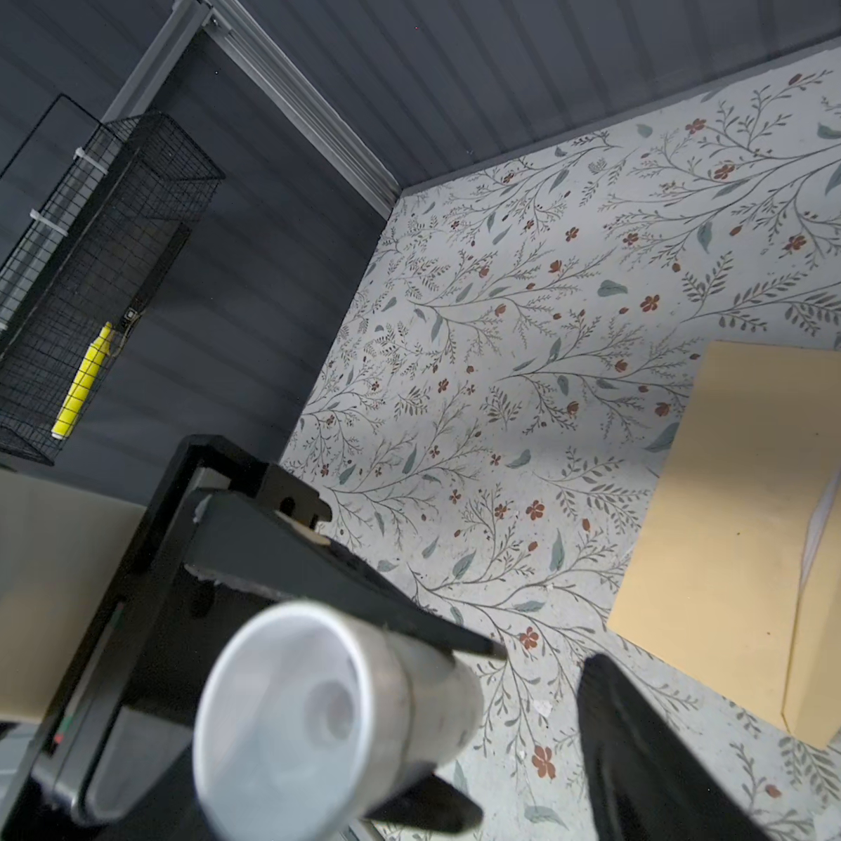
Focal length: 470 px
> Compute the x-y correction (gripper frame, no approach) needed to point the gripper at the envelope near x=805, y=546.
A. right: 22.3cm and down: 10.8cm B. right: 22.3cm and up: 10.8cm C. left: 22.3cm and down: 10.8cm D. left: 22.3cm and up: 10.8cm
A.
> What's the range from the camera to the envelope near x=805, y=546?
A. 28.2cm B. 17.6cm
A.
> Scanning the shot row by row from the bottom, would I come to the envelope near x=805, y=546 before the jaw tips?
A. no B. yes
A.
